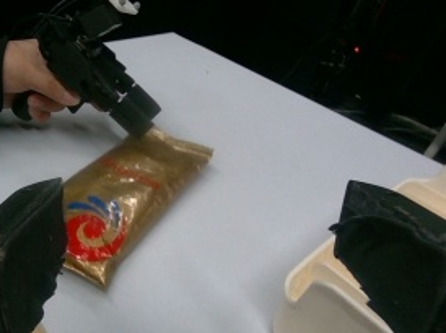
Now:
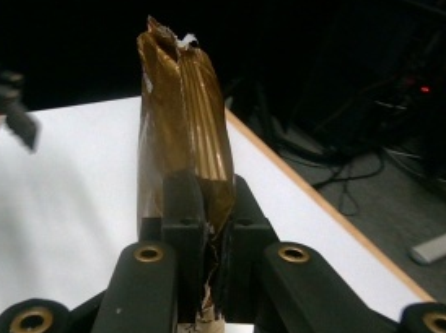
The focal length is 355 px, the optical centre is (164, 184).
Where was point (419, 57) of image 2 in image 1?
[348, 19]
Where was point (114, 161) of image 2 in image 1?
hidden
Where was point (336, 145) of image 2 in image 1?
hidden
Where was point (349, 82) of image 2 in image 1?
[295, 43]
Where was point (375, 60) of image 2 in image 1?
[317, 19]
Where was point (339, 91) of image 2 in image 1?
[287, 54]
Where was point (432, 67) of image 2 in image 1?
[360, 27]
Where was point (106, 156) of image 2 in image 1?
hidden
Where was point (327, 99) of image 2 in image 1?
[277, 63]
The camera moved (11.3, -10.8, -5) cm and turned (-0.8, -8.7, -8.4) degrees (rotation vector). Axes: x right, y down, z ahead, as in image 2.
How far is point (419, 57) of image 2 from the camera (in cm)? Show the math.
Match in image 1: (348, 19)
Lens distortion: small
Corrected for the turn = (348, 19) rotated by (0.8, 8.7, 8.4) degrees = (450, 31)
Disparity in x = 450 − 419 = 31 px
Pixels from centre = 450 − 164 = 286 px
Depth = (focal length × move right − pixels from centre × move ahead) / disparity = (355 × 11.3 − 286 × (-5)) / 31 = (4011.5 − (-1430)) / 31 = 5441.5 / 31 = 175.5 cm
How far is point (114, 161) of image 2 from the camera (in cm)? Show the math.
Match in image 1: hidden, so can't triangulate
Depth ≈ 56.1 cm
